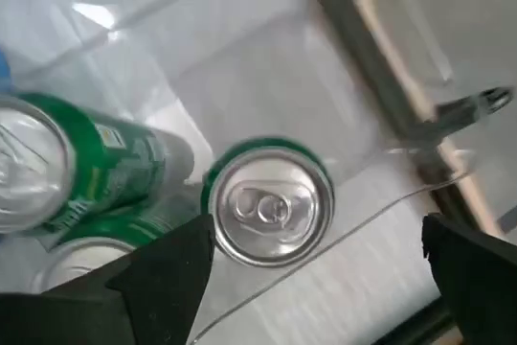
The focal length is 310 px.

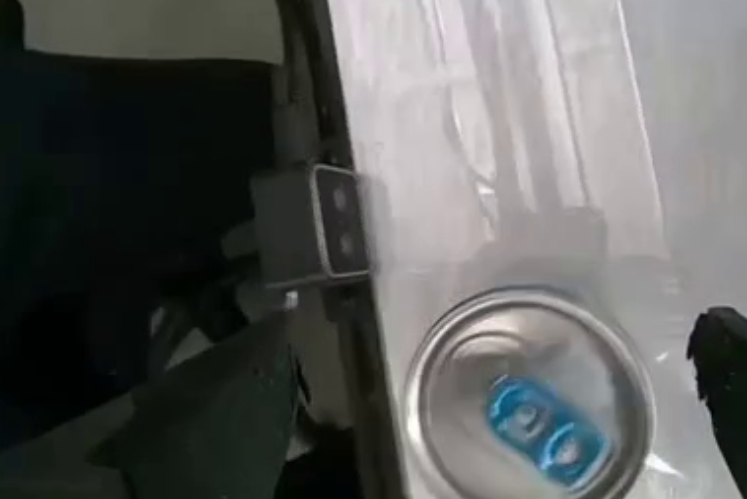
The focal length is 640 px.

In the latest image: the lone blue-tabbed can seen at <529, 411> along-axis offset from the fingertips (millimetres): 111
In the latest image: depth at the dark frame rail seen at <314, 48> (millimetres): 285
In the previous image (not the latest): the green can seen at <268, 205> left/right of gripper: left
